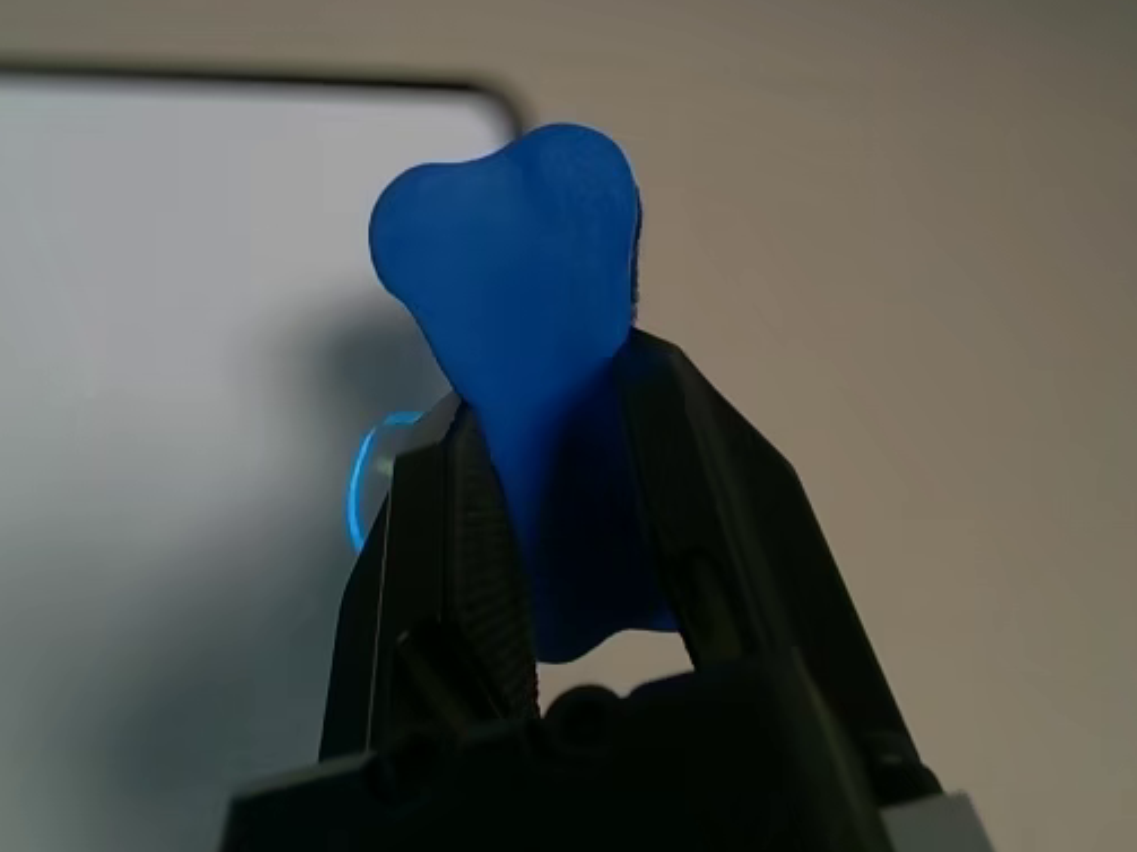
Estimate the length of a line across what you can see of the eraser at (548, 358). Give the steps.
Real size ≈ 7.6 cm
Endpoints: (484, 159), (634, 626)
Apparent size = √((634 − 484)² + (626 − 159)²) = 490 px
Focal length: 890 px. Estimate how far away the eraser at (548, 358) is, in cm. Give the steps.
Distance = focal length × real size ÷ apparent size = 890 × 7.6 ÷ 490 = 13.8 cm
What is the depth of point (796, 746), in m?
0.06
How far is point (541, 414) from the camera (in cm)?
13.5
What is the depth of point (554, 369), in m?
0.14
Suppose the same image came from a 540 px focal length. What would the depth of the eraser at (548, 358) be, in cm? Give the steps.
Distance = focal length × real size ÷ apparent size = 540 × 7.6 ÷ 490 = 8.4 cm
